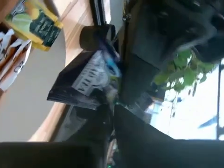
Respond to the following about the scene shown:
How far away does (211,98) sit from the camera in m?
2.991

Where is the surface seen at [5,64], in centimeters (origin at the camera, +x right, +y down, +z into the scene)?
(-13.7, -2.5, 18.1)

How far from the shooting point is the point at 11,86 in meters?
0.280

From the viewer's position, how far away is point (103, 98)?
0.366ft

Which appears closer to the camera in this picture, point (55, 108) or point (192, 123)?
point (55, 108)

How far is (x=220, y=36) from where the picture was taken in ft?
0.514

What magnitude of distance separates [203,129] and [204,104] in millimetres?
456

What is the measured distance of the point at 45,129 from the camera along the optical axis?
43.6cm

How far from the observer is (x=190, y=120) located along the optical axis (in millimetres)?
3023

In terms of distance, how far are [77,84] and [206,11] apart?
0.106 meters

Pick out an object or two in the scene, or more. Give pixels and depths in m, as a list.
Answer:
- navy sachet (86,81): 0.107 m

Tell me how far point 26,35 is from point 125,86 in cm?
19.2

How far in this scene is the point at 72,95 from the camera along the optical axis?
0.105m

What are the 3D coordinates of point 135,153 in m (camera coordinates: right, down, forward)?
(0.010, 0.031, 0.067)

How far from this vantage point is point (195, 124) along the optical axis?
9.758ft

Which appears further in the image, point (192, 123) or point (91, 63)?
point (192, 123)

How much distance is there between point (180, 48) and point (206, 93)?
3401 millimetres

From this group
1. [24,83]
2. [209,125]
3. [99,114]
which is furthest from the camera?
[209,125]
